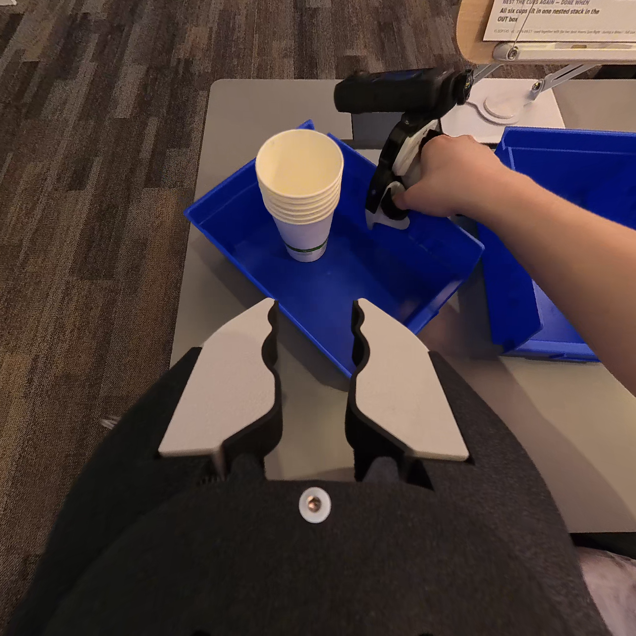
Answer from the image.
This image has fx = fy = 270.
The spot at pixel (132,371) appears at a camera distance of 106.5 cm.
The spot at pixel (627,475) appears at a camera distance of 32.5 cm.
The spot at pixel (74,145) appears at a camera distance of 143.3 cm.
The spot at pixel (132,289) appears at a camera distance of 117.5 cm.
The spot at pixel (53,395) appears at a camera distance of 103.8 cm.
The spot at pixel (151,315) appears at a camera distance of 113.8 cm.
In this image, the depth of the spot at pixel (113,349) is roughly 109.2 cm.
